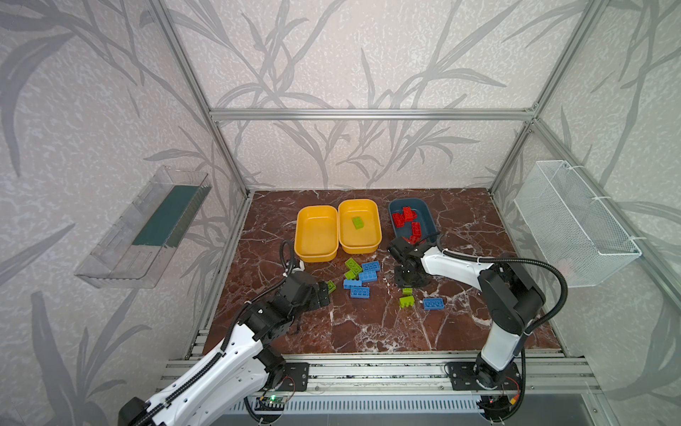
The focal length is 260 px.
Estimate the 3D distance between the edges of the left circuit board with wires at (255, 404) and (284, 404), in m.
0.080
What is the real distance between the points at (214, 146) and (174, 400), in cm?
87.3
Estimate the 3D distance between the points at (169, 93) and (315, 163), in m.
0.551
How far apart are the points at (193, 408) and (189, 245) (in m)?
0.583
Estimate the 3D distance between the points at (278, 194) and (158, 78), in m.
0.594
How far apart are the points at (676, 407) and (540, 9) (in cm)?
103.1
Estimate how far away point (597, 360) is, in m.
0.748
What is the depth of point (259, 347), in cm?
51.8
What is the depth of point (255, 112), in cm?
95.7
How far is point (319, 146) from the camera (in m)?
1.090
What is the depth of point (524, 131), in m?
1.006
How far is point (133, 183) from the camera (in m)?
0.666
